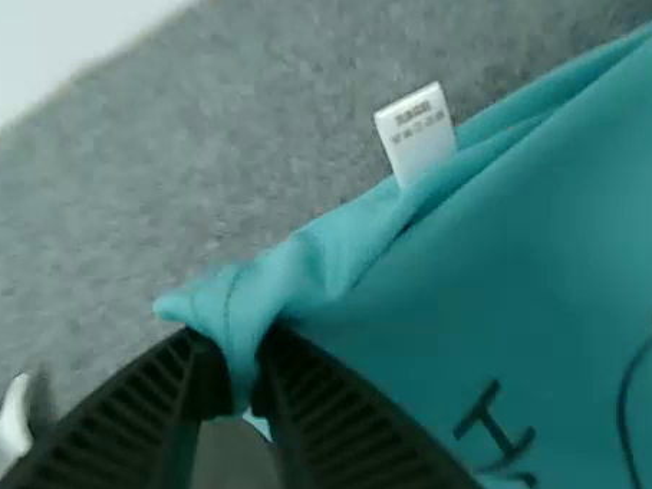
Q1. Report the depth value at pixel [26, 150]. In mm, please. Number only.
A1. 350

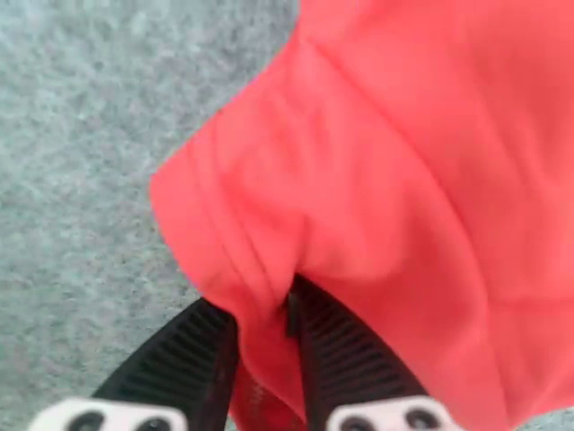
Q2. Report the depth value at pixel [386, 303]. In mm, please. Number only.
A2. 138

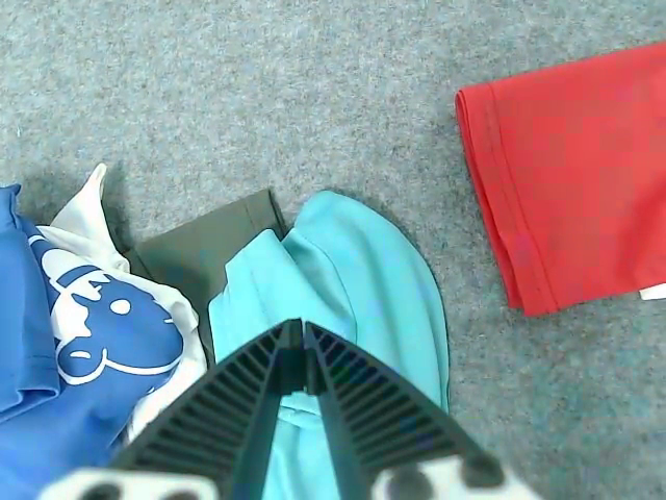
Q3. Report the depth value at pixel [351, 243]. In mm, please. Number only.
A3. 278

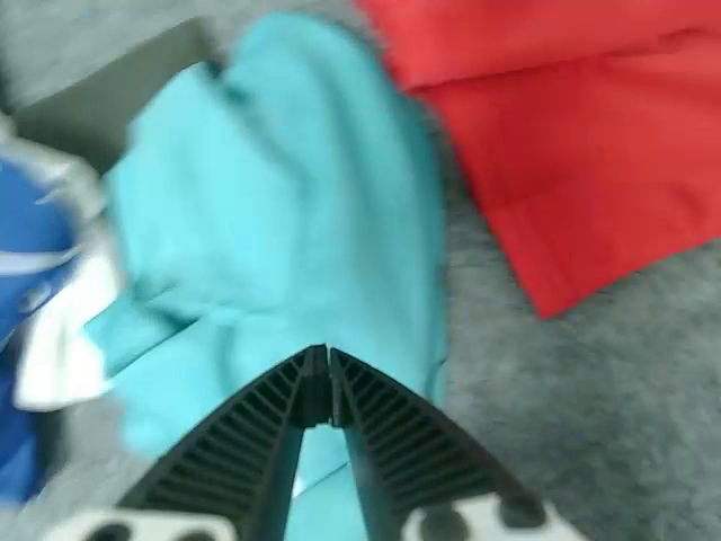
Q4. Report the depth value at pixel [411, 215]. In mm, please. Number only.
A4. 198

